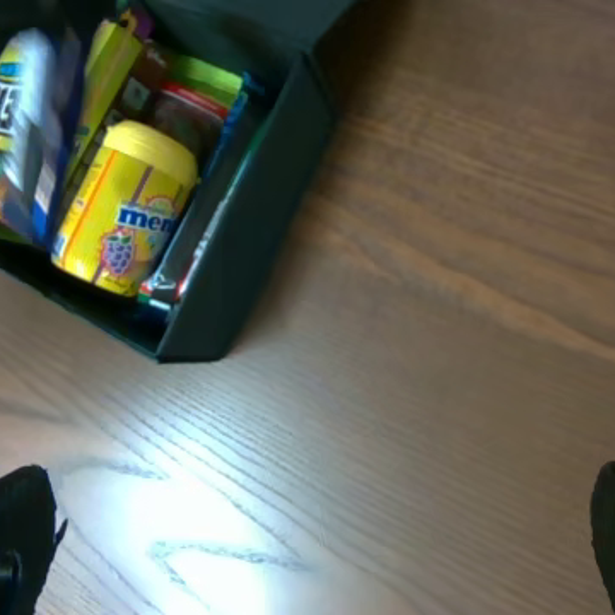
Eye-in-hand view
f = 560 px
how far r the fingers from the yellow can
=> 9.8 inches
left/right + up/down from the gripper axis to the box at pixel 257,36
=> 1.3 inches left; 3.1 inches up
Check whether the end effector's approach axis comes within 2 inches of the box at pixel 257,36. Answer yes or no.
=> No
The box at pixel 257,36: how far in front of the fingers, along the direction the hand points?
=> 10.3 inches
